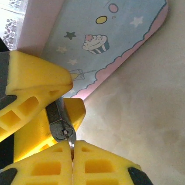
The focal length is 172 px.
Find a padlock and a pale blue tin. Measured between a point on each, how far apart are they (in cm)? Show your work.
Padlock: pixel (60, 129), depth ≈ 9.7 cm
Pale blue tin: pixel (114, 26), depth ≈ 9.6 cm
Offset across the image ≈ 6.5 cm
Depth offset = 9.7 - 9.6 = 0.1 cm
Total distance = √(offset across the image² + depth offset²) = √(6.5² + 0.1²) = 6.5 cm
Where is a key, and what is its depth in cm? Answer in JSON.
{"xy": [70, 142], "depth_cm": 8.6}
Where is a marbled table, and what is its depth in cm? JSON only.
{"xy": [157, 122], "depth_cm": 9.5}
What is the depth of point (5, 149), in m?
0.125
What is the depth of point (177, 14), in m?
0.095
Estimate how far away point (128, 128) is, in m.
0.114
